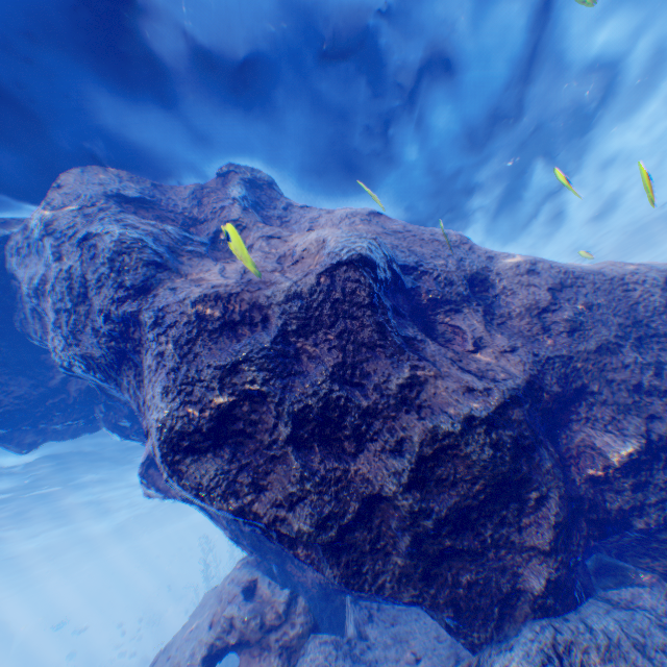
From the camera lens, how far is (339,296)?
4.42 m

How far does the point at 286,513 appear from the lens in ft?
12.2

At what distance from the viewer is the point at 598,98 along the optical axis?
10242 mm

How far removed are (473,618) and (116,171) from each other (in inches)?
356

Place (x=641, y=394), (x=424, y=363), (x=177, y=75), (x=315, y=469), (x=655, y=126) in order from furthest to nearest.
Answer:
(x=655, y=126) → (x=177, y=75) → (x=641, y=394) → (x=424, y=363) → (x=315, y=469)

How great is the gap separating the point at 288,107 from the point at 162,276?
4.48 meters

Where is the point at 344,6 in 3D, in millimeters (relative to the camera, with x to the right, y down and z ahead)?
(188, -5614, 5730)

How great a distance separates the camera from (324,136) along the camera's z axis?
7602mm

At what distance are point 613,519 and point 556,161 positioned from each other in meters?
12.5

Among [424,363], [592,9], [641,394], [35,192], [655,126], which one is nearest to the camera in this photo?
[424,363]

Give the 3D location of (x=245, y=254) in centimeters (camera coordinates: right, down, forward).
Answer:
(-101, -90, 383)

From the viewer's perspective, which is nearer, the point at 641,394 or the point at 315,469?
the point at 315,469

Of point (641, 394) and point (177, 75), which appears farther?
point (177, 75)

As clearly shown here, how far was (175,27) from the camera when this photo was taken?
5.10 metres

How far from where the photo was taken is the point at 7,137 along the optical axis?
538 centimetres

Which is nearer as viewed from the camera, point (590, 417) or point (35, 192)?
point (590, 417)

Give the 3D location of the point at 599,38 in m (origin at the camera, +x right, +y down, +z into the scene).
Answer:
(6.70, -7.43, 8.39)

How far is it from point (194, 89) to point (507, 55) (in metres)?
7.10

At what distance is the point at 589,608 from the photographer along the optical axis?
422 cm

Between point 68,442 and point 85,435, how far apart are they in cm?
80

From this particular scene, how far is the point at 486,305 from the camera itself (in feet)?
18.3

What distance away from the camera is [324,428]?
4027 mm

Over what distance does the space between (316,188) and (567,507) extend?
8.27 m
